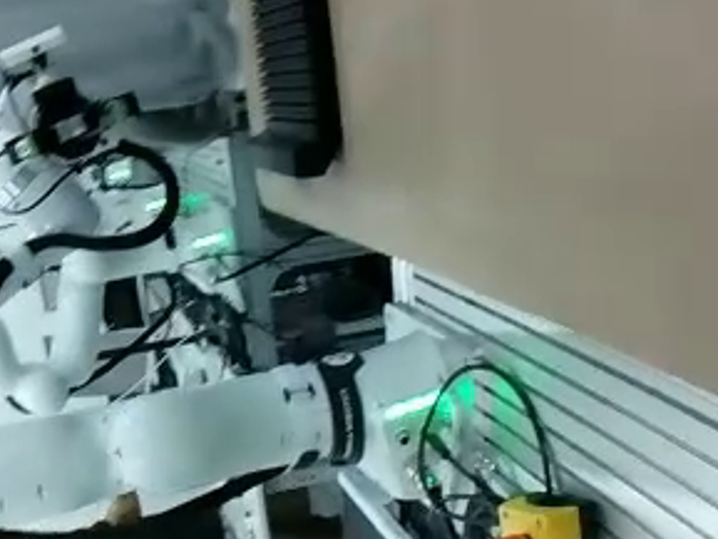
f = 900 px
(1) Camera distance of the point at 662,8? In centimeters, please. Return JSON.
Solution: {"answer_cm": 39.3}
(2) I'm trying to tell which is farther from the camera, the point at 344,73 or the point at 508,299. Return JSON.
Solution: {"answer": "point at 344,73"}
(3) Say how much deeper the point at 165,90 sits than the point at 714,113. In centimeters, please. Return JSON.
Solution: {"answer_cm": 121.1}
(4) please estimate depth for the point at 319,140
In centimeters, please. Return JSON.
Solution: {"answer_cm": 81.7}
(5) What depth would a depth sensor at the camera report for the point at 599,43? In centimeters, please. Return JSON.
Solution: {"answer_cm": 44.4}
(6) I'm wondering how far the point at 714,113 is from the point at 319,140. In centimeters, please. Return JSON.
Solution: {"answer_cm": 48.5}
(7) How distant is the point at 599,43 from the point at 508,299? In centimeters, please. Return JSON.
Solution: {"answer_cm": 19.6}
